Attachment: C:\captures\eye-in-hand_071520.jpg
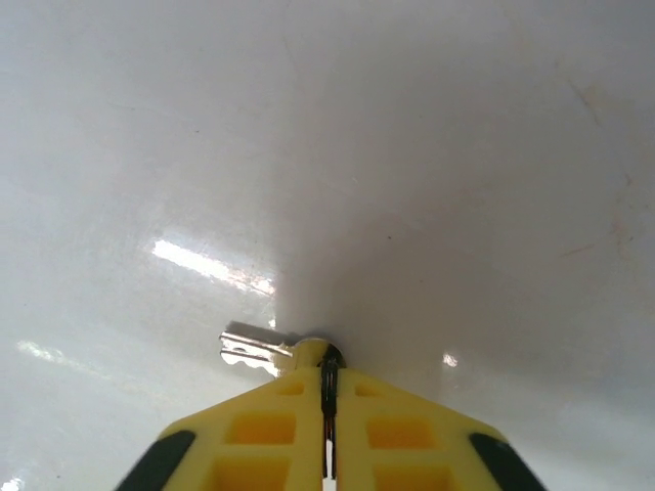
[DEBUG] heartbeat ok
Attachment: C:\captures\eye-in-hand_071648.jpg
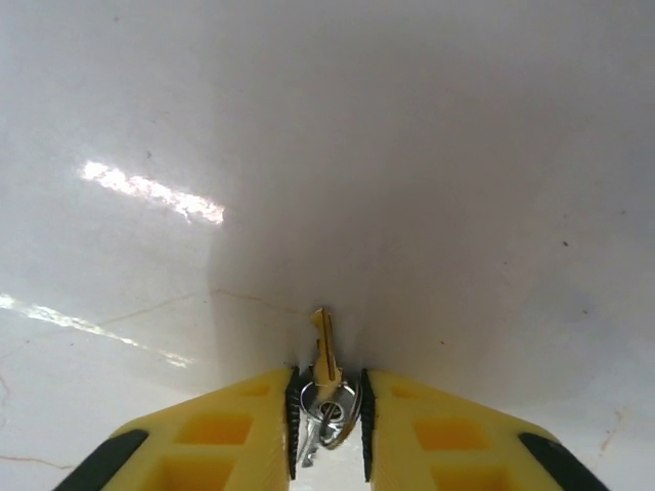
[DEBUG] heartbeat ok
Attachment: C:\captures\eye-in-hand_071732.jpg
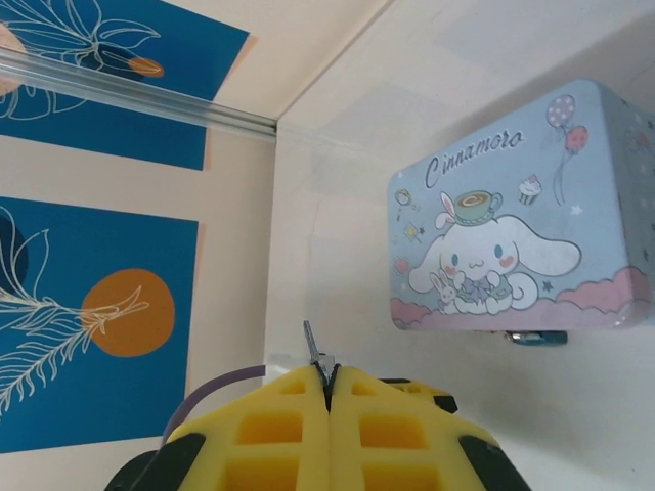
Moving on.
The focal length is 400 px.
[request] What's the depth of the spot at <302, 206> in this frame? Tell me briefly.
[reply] Somewhere near 0.69 m.
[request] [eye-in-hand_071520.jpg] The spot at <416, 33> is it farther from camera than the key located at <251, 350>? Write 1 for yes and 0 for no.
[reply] 0
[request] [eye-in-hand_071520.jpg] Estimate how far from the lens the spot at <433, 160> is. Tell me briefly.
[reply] Estimated at 0.08 m.
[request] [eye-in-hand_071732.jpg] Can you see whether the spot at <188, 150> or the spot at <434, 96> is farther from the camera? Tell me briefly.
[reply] The spot at <188, 150>, it's more distant.
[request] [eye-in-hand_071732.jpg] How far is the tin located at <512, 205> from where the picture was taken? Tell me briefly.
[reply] It's about 0.23 m away.
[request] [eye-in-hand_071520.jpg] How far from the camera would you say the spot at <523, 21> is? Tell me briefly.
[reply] Estimated at 0.07 m.
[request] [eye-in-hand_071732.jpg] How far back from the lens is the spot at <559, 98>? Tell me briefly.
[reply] Around 0.21 m.
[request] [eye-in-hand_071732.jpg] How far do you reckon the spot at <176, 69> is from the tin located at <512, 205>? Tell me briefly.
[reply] About 0.69 m.
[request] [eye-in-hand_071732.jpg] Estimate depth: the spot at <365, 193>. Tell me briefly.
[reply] The depth is 0.52 m.
